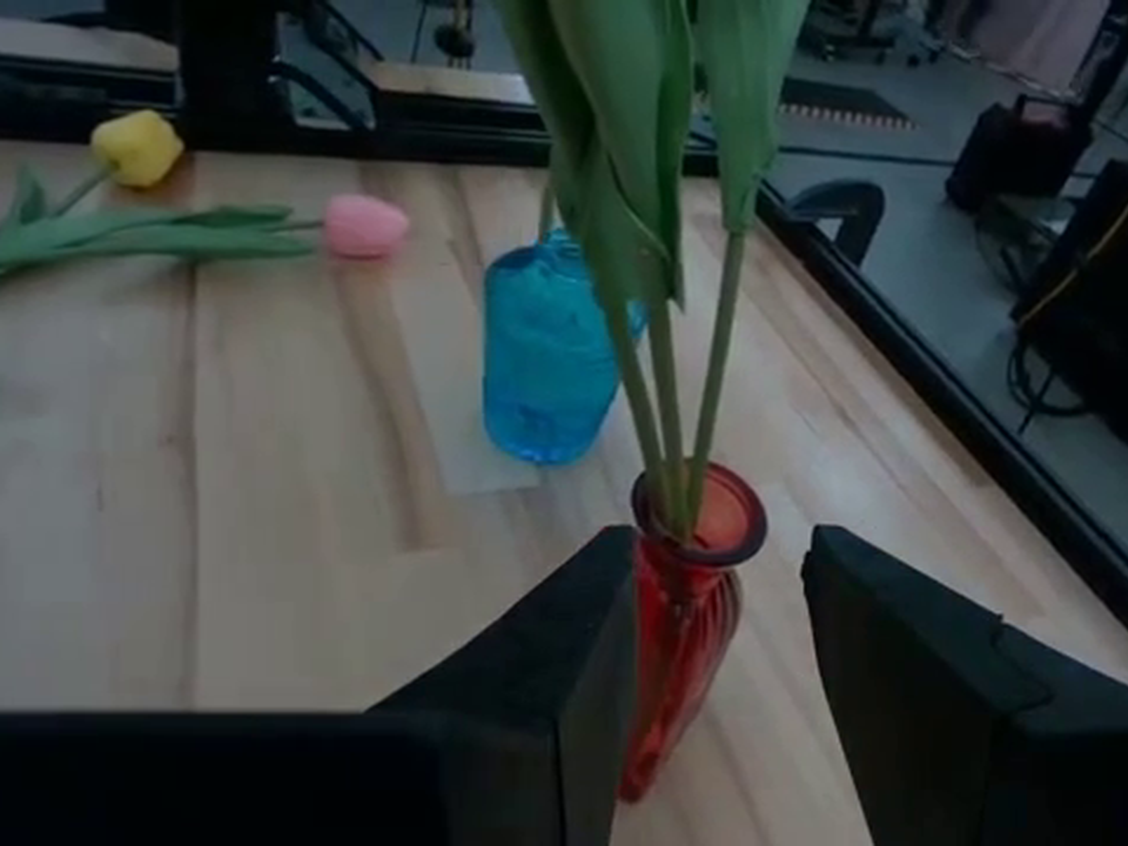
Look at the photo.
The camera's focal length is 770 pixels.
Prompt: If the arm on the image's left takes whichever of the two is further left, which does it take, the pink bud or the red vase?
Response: the pink bud

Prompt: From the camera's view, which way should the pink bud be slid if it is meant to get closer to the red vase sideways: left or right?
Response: right

